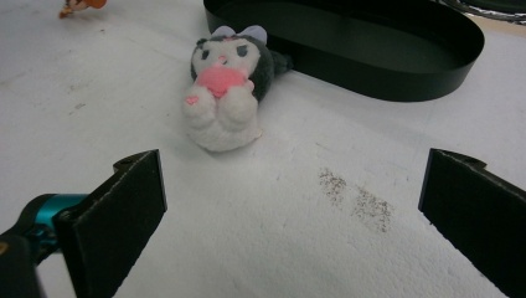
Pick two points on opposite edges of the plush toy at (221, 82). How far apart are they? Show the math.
True span ≈ 5.6 cm
Endpoints: (191, 69), (261, 100)
Apparent span = √((261 − 191)² + (100 − 69)²) = 77 px
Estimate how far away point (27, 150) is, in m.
0.204
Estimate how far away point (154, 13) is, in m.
0.358
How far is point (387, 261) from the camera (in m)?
0.146
